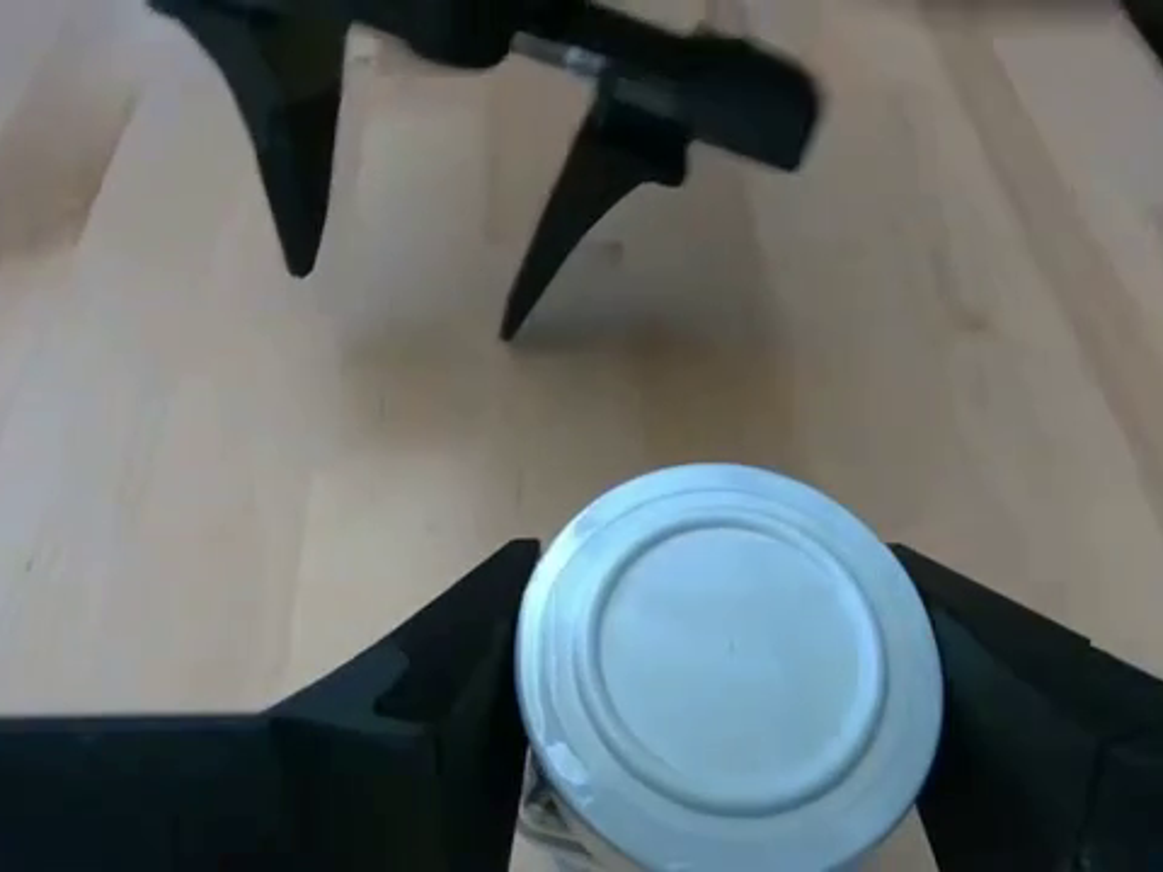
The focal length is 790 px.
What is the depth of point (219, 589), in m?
0.204
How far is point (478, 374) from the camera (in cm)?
24.0
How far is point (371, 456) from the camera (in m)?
0.225
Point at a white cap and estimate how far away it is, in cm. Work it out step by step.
Location: (732, 657)
Endpoints: (519, 668), (938, 668)
Apparent size = 938 - 519 = 419 px
True size ≈ 4.2 cm
Distance = focal length · true size / apparent size = 790 · 4.2 / 419 = 7.9 cm
